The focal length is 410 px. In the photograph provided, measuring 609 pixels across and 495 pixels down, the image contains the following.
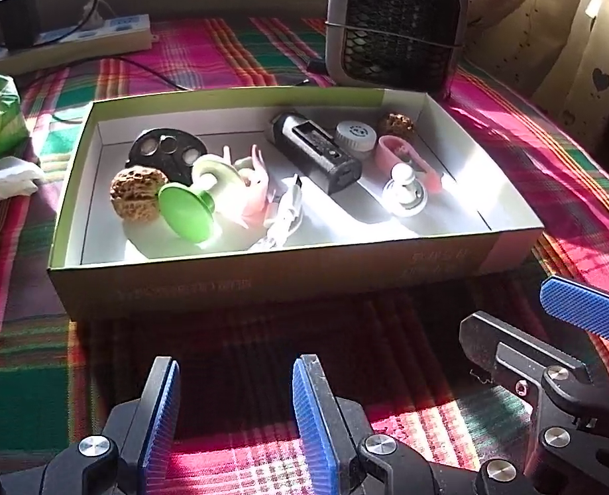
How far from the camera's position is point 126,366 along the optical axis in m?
0.149

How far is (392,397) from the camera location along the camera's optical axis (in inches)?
6.26

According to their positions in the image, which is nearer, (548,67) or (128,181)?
(128,181)

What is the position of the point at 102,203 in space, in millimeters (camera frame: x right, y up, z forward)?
(-111, 25, 206)

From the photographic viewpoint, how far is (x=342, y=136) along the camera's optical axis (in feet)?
0.836

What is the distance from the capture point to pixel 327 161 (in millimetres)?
232

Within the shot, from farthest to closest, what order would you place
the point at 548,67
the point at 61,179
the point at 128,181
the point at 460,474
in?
the point at 548,67, the point at 61,179, the point at 128,181, the point at 460,474

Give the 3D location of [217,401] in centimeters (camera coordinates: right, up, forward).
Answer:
(-3.2, -6.0, 14.7)

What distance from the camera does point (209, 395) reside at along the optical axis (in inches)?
5.80

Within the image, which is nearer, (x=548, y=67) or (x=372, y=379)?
(x=372, y=379)

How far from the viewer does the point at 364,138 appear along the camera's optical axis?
0.256 metres

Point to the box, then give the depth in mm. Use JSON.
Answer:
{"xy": [282, 277], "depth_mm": 164}

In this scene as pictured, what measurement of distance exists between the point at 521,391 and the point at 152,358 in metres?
0.138

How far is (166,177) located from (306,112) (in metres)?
0.112

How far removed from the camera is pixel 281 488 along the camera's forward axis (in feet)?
0.418

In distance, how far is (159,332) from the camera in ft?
0.531

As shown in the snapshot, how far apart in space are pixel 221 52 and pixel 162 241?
0.286m

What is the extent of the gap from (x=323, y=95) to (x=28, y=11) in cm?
34.3
